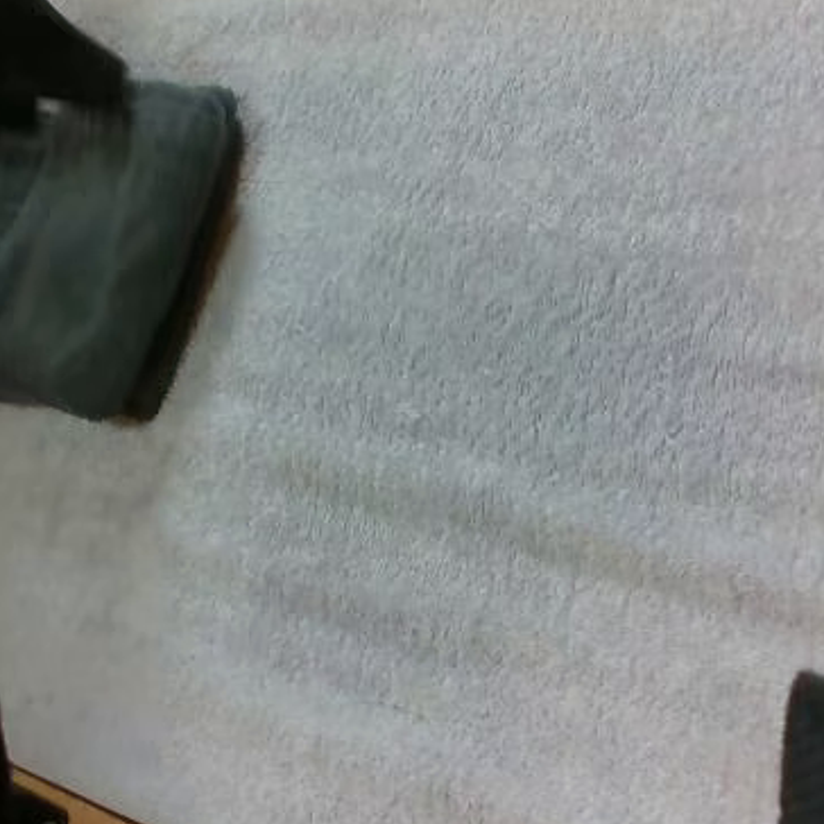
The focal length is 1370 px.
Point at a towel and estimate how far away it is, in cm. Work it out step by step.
Location: (89, 211)
Opposite edges: (20, 401), (108, 113)
Apparent size = sqrt((108 - 20)^2 + (401 - 113)^2) = 301 px
Actual size: about 14.1 cm
Depth = focal length * actual size / apparent size = 1370 * 14.1 / 301 = 64.2 cm
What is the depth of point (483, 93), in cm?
55.0
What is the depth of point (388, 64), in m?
0.59
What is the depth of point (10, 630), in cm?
65.0
